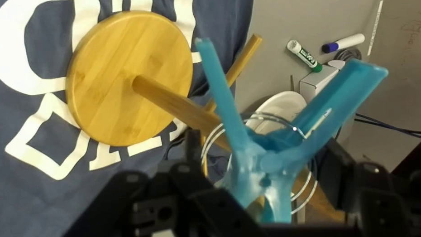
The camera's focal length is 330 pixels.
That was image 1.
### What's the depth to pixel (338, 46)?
67.3 centimetres

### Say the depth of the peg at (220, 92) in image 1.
17.0 centimetres

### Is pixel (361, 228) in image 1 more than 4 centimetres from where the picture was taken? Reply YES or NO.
YES

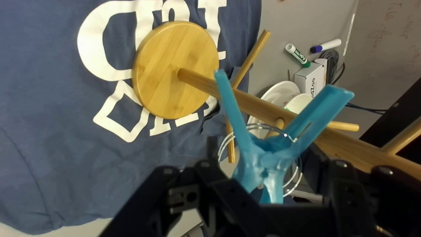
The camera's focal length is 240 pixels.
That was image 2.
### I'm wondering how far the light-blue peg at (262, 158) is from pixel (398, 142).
12.3 centimetres

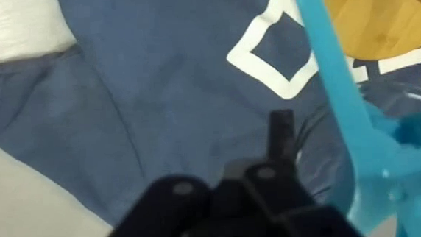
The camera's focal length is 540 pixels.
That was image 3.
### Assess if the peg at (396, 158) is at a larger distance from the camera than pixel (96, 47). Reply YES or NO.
NO

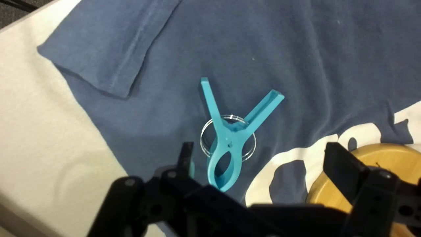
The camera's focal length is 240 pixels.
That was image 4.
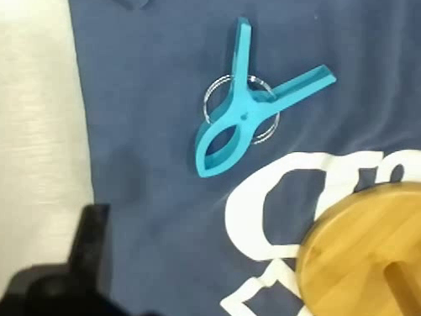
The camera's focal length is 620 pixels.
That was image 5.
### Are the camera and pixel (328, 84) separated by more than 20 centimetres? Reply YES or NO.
YES

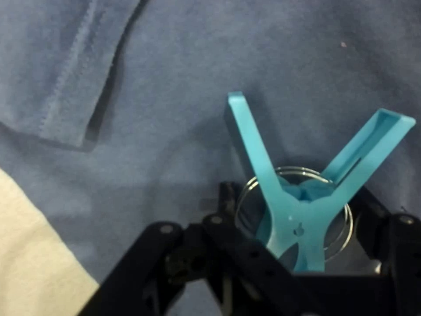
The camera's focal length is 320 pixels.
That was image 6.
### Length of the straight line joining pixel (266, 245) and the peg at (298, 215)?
2.0 centimetres

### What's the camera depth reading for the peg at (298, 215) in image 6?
14.2 centimetres

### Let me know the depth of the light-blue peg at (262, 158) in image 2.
15.8 centimetres

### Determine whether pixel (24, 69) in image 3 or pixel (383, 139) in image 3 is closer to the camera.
pixel (383, 139) in image 3

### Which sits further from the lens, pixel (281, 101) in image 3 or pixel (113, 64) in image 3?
pixel (281, 101) in image 3

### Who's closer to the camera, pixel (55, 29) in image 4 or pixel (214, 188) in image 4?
pixel (214, 188) in image 4

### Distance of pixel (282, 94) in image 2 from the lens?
61.4 centimetres

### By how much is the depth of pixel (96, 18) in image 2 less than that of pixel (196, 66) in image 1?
14.5 centimetres

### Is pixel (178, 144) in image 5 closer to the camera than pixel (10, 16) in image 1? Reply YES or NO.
NO

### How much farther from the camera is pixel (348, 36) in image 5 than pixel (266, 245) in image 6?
30.5 centimetres

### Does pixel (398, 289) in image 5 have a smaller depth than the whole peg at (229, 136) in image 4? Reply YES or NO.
NO

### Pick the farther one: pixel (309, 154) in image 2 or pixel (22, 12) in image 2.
pixel (22, 12) in image 2

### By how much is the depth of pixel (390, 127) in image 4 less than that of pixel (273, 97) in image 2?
33.3 centimetres

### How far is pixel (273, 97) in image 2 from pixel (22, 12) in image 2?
49.8 centimetres

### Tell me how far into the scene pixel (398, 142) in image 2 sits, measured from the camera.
19.5 centimetres

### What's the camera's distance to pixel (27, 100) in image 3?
40.8 centimetres

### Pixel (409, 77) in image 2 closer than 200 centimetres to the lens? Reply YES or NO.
YES

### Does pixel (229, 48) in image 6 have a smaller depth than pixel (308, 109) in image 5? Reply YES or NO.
YES

